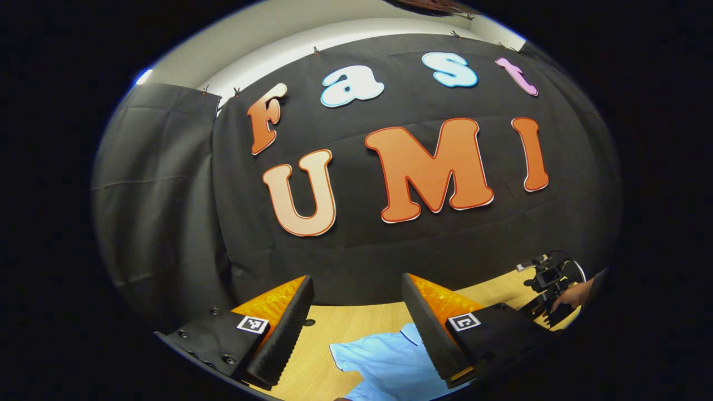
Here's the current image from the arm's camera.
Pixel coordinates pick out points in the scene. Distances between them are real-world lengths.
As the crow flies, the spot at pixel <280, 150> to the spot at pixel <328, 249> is 0.492 m.
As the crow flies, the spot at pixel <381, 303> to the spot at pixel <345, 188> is 0.524 m.
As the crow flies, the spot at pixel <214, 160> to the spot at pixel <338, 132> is 0.753 m.
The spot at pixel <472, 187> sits 0.462 m from the camera.
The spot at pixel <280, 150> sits 0.658 m from the camera.
